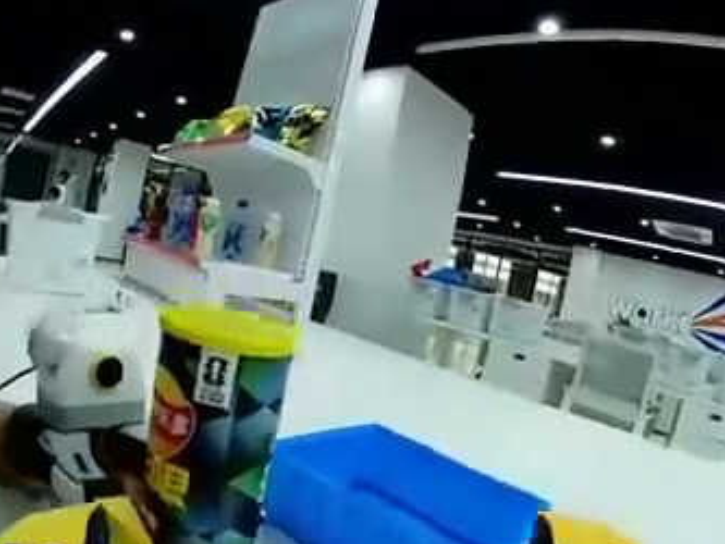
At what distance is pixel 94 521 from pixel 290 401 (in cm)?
68.1

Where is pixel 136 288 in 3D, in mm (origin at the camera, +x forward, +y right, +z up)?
(1473, -791, -52)

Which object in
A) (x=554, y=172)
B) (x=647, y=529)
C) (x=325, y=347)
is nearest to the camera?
(x=647, y=529)

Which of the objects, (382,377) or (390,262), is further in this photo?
(390,262)

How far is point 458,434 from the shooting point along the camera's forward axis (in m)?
0.752

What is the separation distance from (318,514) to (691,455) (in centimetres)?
99.0

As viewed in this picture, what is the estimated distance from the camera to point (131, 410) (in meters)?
0.286

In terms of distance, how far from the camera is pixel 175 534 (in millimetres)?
177

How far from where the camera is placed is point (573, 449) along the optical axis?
772 mm

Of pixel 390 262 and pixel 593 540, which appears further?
pixel 390 262

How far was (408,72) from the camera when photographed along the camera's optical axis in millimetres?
3234

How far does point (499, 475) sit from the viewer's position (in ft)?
1.963

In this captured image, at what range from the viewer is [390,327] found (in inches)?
125.47

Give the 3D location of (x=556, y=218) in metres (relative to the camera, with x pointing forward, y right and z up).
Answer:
(5.641, 2.552, 0.714)

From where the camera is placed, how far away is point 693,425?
1.789 meters

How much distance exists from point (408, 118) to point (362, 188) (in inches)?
25.88

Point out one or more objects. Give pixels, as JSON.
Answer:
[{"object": "blue box", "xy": [403, 523]}]

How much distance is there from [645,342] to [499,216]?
3972 millimetres
